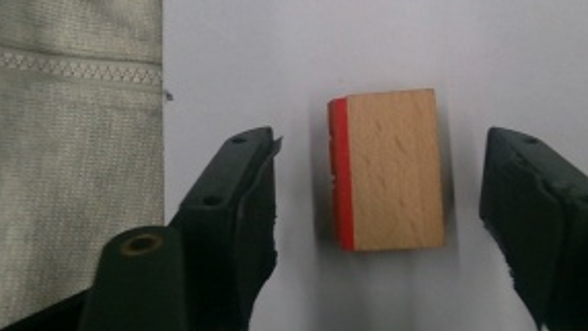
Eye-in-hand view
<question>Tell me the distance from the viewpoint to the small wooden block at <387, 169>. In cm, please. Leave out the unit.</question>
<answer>10.0</answer>
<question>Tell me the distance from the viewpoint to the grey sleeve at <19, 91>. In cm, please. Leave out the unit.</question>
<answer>14.7</answer>
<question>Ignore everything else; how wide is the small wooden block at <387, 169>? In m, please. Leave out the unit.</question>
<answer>0.025</answer>
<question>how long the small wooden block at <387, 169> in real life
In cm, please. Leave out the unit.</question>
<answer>3.5</answer>
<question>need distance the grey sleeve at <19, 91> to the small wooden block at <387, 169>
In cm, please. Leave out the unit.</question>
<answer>12.8</answer>
